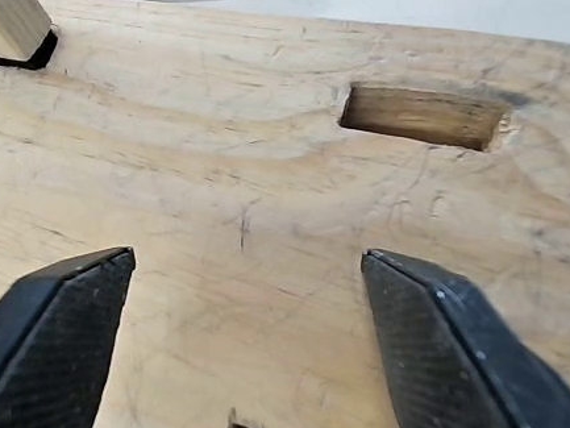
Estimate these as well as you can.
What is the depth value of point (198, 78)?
12.9 cm.
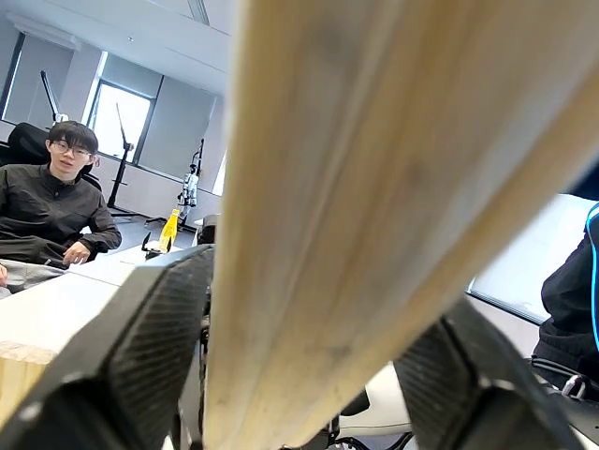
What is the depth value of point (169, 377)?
6.7 cm.
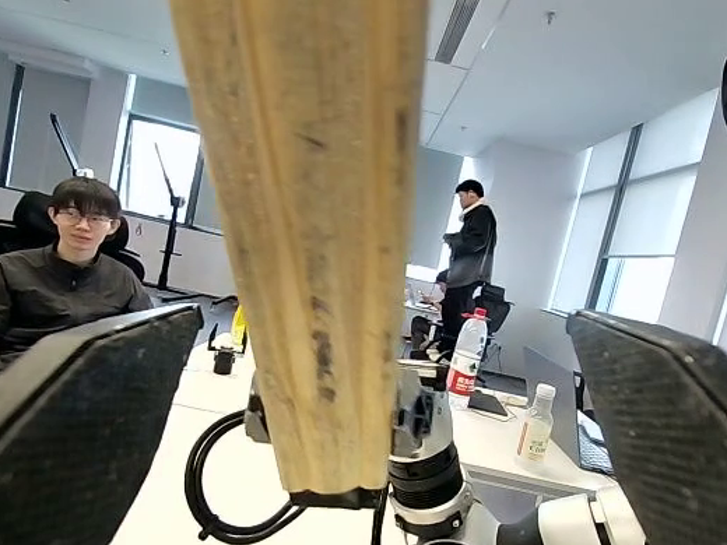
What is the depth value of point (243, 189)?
10.3 cm.
